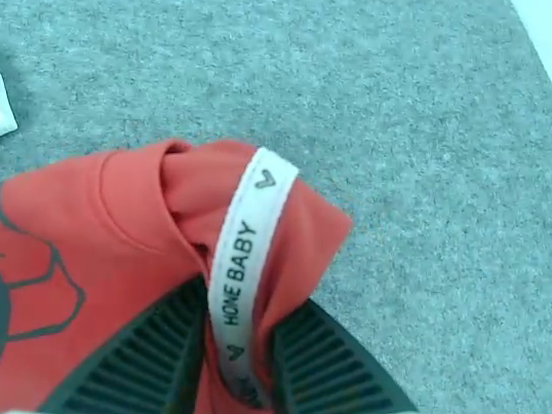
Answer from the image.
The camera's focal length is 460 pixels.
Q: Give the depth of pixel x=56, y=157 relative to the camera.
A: Measured from the camera, pixel x=56, y=157 is 0.264 metres away.
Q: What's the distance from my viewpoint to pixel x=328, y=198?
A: The z-distance from the camera to pixel x=328, y=198 is 0.311 metres.
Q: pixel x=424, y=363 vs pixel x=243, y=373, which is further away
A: In this photo, of pixel x=424, y=363 and pixel x=243, y=373, the more distant one is pixel x=424, y=363.
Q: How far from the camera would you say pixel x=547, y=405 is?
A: In camera coordinates, pixel x=547, y=405 has a depth of 0.305 metres.
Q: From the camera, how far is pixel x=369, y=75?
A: The depth of pixel x=369, y=75 is 0.361 metres.
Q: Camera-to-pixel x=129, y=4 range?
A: In camera coordinates, pixel x=129, y=4 has a depth of 0.316 metres.
